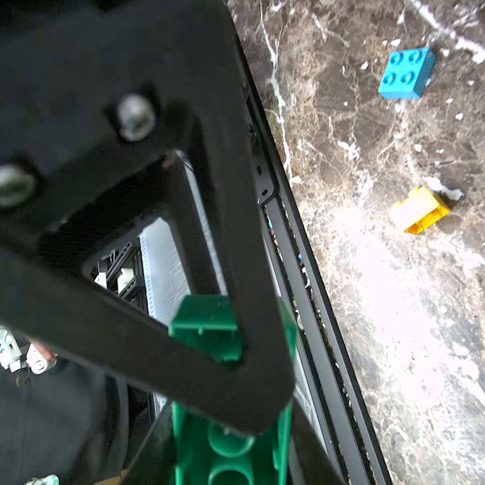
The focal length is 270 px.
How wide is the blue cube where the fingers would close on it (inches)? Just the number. 1.4
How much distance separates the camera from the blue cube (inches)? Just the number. 9.4
